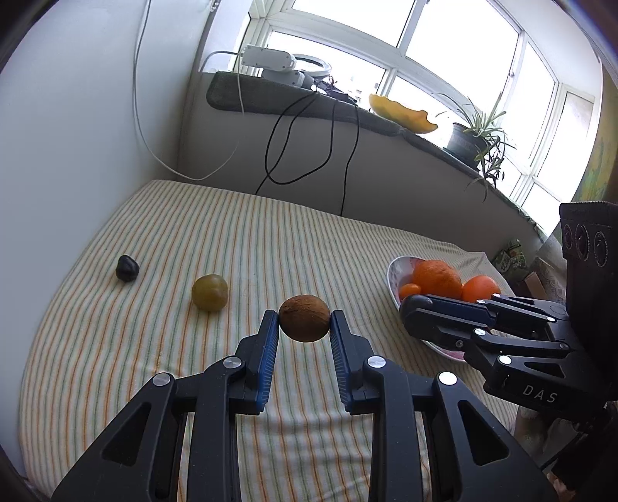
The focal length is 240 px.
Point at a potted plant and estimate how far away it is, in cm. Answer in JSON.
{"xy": [469, 139], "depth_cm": 49.6}
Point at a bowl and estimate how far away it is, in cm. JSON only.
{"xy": [394, 270], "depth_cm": 28.4}
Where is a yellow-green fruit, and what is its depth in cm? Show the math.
Position in the image: (209, 292)
Edges: (210, 273), (210, 312)
Apparent size = 312 − 273 = 39 px
Actual size ≈ 3.3 cm
Depth = focal length × actual size ÷ apparent size = 240 × 3.3 ÷ 39 = 20.3 cm
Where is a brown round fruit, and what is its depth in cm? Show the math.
Position in the image: (304, 317)
Edges: (279, 318), (330, 318)
Apparent size = 330 − 279 = 51 px
Actual size ≈ 2.5 cm
Depth = focal length × actual size ÷ apparent size = 240 × 2.5 ÷ 51 = 11.8 cm
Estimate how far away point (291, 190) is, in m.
0.515
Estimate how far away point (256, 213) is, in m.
0.335
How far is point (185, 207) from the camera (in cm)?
29.7
